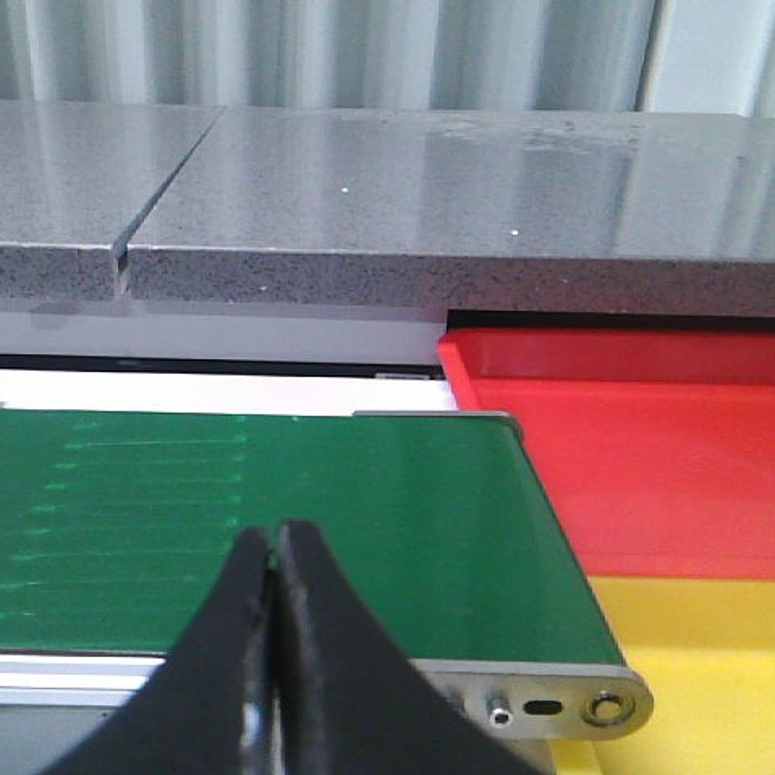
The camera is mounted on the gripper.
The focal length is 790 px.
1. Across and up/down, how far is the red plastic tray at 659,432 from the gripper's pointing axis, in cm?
Right 23.4 centimetres and down 14.0 centimetres.
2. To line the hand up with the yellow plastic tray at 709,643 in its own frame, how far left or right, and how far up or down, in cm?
Right 17.8 centimetres and down 15.3 centimetres.
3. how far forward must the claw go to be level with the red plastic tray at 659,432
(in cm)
Around 35.5 centimetres.
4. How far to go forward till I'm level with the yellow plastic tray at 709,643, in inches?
Around 6.9 inches.
